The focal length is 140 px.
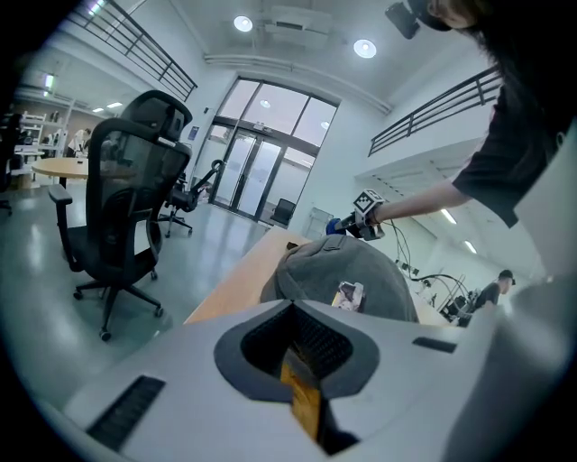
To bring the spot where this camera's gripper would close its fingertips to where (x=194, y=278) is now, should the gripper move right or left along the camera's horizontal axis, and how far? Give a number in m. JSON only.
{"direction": "left", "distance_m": 0.933}

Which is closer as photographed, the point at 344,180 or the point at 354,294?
the point at 354,294

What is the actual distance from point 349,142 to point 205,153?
177.66 inches

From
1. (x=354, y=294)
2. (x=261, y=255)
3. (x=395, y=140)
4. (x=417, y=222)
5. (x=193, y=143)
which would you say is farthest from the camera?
(x=417, y=222)

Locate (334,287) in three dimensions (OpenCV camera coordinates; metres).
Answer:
(0.070, 0.089, 0.205)

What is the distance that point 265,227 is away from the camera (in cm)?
397.7

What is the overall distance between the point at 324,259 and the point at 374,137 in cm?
463.6

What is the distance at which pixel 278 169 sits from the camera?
12.494 ft

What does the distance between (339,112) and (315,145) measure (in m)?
1.337

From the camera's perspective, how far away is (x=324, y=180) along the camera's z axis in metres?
3.614

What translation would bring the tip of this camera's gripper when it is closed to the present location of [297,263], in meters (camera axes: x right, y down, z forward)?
(0.004, -0.003, 0.100)

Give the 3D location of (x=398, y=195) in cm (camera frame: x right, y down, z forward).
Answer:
(343.5, -116.3, 363.9)

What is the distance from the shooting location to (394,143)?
2134 mm

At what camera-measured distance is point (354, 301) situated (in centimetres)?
18.4

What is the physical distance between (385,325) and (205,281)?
1.470m

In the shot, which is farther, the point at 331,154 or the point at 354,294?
the point at 331,154

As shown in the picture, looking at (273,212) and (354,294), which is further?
(273,212)

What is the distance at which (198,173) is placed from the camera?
3811mm

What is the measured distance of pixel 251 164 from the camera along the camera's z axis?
3.779m

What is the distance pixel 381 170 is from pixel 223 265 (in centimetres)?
356.1

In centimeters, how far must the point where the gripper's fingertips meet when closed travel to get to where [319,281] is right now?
10.5

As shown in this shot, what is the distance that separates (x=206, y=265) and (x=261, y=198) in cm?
293.8

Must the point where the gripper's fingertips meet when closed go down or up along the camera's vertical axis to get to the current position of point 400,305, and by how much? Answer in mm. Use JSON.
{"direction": "down", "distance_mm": 71}

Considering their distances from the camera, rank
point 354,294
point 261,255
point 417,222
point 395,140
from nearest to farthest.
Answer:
point 354,294
point 261,255
point 395,140
point 417,222

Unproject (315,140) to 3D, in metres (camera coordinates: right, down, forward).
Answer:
(0.730, -2.728, 3.601)

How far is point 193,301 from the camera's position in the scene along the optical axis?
0.892 metres

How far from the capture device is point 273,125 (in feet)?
11.554
